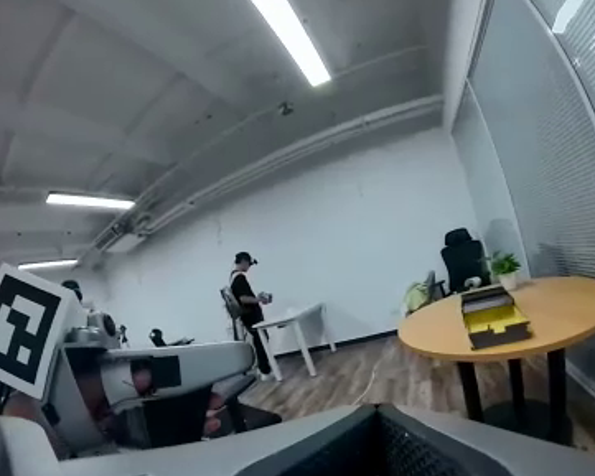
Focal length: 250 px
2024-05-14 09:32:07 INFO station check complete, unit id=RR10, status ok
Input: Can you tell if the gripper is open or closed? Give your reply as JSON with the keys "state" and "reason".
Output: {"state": "unclear", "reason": "Parts of the device show at the bottom edge, but the view does not make it plain whether the jaws are open or closed."}
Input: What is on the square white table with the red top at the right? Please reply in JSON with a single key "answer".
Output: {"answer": "The table at the right is not square with a red top; it is a rounded wooden-coloured table, and it holds a black and yellow box and a potted plant."}
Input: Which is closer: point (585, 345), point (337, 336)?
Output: Point (585, 345).
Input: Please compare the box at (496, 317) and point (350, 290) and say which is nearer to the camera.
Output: The box at (496, 317).
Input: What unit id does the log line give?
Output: RR10
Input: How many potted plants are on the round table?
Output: Just one
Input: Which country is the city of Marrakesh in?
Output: Morocco
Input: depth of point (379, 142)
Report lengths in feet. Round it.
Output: 11 ft.
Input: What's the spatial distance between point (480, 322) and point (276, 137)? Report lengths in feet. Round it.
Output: 12 ft.
